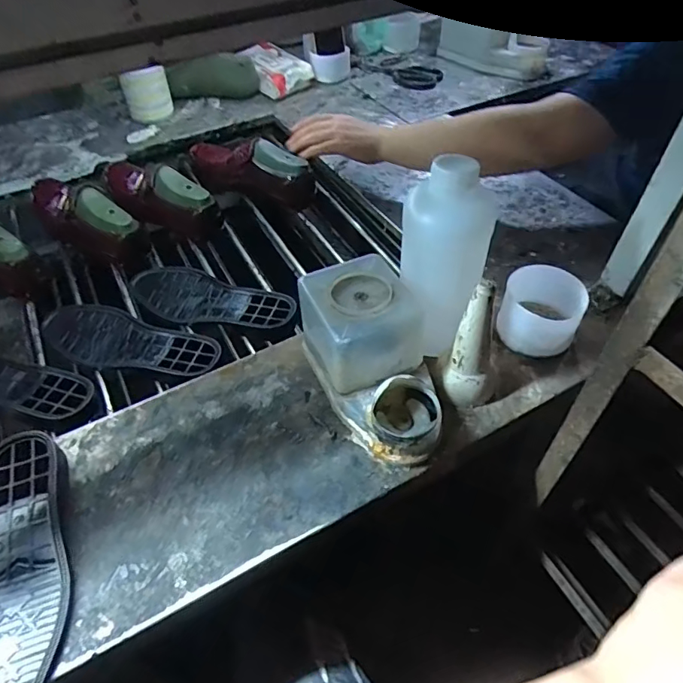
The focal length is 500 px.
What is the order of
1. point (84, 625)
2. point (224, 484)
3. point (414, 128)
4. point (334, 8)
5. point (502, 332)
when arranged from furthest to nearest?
point (334, 8) → point (414, 128) → point (502, 332) → point (224, 484) → point (84, 625)

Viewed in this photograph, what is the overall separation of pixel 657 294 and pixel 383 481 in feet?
0.951

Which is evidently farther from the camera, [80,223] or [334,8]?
[334,8]

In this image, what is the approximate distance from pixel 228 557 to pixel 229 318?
34.9cm

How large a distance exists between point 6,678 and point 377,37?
1375 mm

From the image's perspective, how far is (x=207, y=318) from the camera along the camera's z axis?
72.1cm

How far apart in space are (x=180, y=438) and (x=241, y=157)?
55.1 centimetres

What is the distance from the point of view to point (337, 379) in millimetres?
515

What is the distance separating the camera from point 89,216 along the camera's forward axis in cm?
77.7

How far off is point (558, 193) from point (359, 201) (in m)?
0.332

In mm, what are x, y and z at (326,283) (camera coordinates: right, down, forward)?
(-16, -60, 525)

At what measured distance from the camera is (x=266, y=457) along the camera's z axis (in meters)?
0.524

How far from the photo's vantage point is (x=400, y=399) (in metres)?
0.534

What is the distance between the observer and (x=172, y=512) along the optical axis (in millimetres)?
491

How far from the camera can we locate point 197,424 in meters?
0.554

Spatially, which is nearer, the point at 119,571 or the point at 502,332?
the point at 119,571

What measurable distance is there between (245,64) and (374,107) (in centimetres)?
30.4

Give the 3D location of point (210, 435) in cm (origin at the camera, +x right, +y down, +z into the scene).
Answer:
(-14.2, 10.2, 54.2)

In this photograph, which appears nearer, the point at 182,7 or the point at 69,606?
the point at 69,606

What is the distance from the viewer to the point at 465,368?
20.82 inches

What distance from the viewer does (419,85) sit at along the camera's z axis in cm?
113.4

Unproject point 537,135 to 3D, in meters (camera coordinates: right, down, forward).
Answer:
(0.269, -0.283, 0.688)

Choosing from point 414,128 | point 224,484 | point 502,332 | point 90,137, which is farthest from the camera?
point 90,137
